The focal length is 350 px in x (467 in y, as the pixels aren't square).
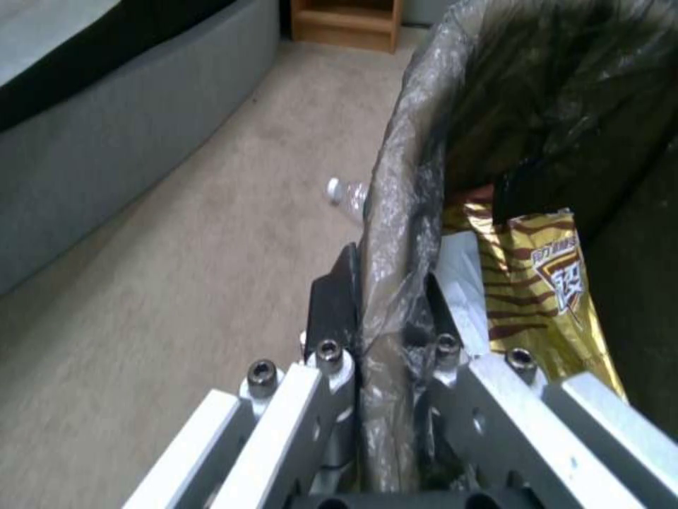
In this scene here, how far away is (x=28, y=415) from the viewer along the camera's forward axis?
43.8cm

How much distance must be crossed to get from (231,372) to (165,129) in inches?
18.02

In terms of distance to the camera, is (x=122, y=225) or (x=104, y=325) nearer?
(x=104, y=325)

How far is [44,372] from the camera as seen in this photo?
1.554 feet

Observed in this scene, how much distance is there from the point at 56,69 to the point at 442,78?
56.1 cm

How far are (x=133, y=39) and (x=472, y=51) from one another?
67.5 cm

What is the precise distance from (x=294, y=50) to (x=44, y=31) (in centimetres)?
97.1

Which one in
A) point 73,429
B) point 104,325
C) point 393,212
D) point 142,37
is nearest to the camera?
point 393,212

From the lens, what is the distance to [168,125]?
739 millimetres

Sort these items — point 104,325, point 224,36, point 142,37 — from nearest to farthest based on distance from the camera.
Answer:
point 104,325, point 142,37, point 224,36

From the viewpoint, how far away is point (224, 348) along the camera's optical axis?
516 millimetres

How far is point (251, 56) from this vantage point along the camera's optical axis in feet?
3.360

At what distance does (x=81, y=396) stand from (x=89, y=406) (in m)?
0.019

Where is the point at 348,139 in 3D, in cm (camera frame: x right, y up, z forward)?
(2.8, 23.1, 91.5)

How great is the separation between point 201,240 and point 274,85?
599 mm

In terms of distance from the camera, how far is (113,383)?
472mm

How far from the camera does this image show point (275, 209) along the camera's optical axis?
721mm

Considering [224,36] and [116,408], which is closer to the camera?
[116,408]

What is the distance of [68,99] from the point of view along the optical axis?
1.759 ft

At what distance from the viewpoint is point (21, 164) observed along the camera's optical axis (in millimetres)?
498

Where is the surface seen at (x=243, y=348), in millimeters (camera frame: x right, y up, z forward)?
(-141, -103, 516)

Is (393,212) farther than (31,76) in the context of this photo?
No

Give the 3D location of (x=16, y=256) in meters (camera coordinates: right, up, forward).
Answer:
(-0.500, -0.001, 0.534)
